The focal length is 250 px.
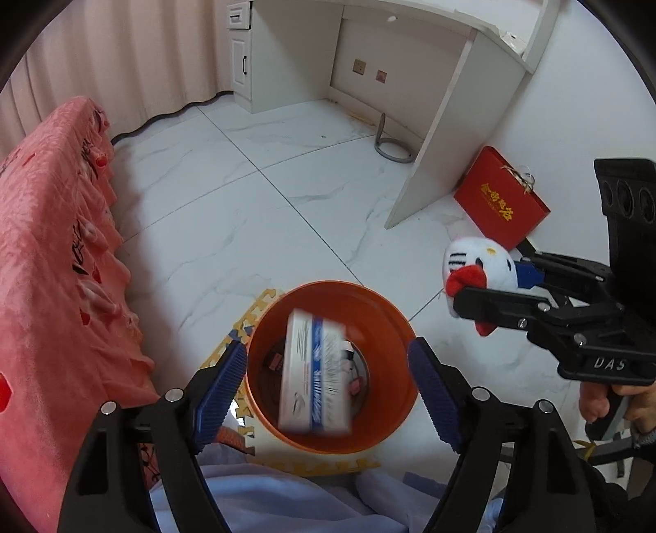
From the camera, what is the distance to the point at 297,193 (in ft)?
2.935

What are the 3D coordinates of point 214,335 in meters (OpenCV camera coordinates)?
(-0.299, 0.143, 0.626)

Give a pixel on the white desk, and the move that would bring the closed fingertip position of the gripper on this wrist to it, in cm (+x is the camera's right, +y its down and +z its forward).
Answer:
(435, 135), offset (28.2, -41.1, 39.5)

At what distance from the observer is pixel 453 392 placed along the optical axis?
0.074 metres

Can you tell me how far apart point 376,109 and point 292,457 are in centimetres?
157.9

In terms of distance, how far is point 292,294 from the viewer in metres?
0.309

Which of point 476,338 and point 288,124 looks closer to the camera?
point 476,338

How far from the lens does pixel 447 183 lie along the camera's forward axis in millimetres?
892

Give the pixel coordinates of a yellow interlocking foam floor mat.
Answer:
(263, 306)

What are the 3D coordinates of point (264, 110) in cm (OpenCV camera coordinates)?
(-35.5, -99.4, 118.9)

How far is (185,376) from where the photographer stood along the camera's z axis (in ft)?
1.843

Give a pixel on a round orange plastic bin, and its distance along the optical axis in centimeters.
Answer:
(394, 328), 35.5 centimeters

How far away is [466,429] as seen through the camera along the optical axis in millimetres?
62

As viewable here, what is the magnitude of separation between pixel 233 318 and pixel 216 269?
167 millimetres

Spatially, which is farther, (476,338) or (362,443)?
(476,338)

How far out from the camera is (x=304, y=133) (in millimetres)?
1100

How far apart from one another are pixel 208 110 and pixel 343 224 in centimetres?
120.6

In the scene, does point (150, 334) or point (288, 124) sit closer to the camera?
point (150, 334)

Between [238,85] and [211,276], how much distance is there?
1202mm

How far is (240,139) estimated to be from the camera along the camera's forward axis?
40.60 inches
